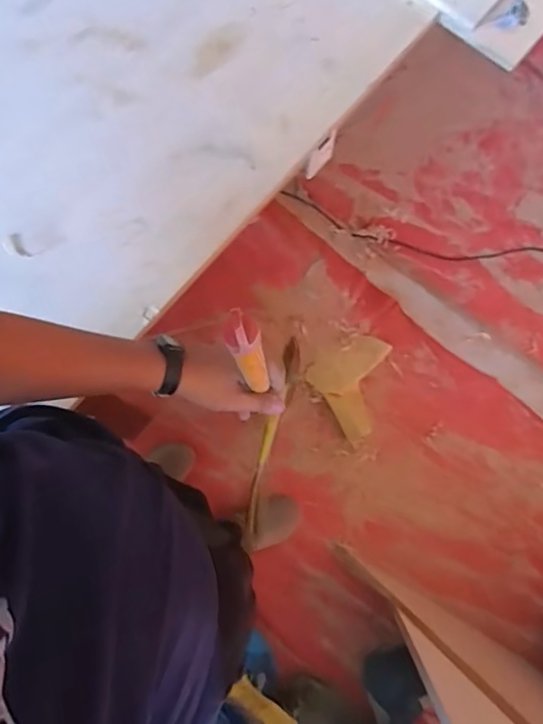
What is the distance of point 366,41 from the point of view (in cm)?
79.9

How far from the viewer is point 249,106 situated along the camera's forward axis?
787 millimetres

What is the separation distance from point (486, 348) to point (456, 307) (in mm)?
152

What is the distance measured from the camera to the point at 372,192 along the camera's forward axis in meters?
1.604

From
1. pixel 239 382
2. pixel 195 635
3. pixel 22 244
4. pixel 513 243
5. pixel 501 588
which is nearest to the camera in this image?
pixel 195 635

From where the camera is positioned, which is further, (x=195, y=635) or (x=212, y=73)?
(x=212, y=73)

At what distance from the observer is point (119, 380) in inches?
20.34

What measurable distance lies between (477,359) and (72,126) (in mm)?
1231

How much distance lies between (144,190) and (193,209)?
0.083 metres

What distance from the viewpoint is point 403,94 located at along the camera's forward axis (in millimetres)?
1592

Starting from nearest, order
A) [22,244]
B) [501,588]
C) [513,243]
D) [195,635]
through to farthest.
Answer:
[195,635]
[22,244]
[501,588]
[513,243]

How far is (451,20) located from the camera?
0.817 meters

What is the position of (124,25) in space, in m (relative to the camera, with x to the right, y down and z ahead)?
(-0.233, -0.532, 0.811)

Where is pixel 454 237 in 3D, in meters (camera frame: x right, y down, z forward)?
(0.563, -0.382, 1.578)

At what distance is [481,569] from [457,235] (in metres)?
0.982

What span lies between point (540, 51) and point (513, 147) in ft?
1.059

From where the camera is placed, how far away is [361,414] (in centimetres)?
142.0

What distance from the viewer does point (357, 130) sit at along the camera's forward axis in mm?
1592

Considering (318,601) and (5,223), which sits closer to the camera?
(5,223)

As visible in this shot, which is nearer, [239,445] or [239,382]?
[239,382]

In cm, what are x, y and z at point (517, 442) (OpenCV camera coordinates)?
(71.0, 23.2, 148.1)

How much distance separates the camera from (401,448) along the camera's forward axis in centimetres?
146.3

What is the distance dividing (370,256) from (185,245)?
3.194ft
